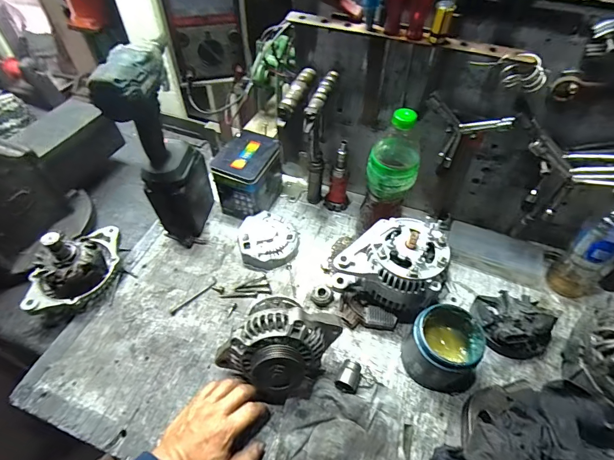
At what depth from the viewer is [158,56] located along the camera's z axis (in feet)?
1.636

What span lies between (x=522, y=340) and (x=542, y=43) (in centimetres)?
40.8

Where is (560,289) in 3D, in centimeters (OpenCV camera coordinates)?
(44.6, 10.5, 61.7)

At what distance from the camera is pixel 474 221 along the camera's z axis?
2.337 feet

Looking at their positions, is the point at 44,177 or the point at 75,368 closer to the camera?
the point at 75,368

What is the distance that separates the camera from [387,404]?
48.4cm

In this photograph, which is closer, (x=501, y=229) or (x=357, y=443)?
(x=357, y=443)

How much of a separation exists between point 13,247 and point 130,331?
31.4cm

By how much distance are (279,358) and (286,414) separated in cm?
9.8

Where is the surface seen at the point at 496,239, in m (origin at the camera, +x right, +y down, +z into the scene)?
(0.350, 0.018, 0.646)

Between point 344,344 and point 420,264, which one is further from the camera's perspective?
point 344,344

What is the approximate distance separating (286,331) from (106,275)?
0.362m

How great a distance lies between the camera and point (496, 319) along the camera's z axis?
0.546m

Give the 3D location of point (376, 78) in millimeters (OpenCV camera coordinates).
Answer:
(106, -232, 536)

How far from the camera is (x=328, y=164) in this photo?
27.98 inches

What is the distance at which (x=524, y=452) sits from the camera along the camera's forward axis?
42.1 cm

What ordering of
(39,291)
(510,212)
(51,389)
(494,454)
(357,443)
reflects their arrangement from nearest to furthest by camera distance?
(494,454) < (357,443) < (51,389) < (39,291) < (510,212)

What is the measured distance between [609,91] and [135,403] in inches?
30.04

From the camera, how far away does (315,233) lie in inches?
27.32

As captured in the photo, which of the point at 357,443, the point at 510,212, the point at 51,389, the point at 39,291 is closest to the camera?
the point at 357,443

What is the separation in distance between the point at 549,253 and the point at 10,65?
1.386 metres

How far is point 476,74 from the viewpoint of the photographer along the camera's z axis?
49.8 centimetres

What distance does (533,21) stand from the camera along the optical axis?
43.1 centimetres
